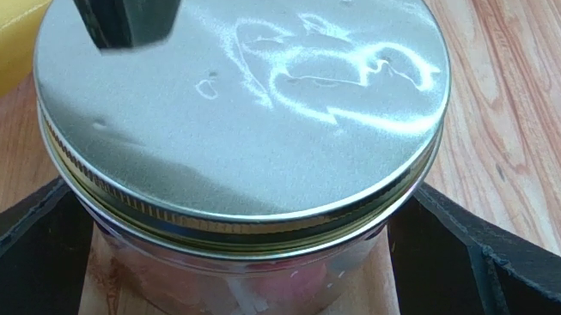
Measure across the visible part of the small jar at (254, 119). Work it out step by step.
True size: about 7.4 cm
Endpoints: (82, 201), (440, 32)
Size in pixels = sqrt((440 - 82)^2 + (201 - 32)^2) = 396 px
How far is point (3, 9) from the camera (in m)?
0.157
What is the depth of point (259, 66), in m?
0.103
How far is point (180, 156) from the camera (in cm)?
9.2
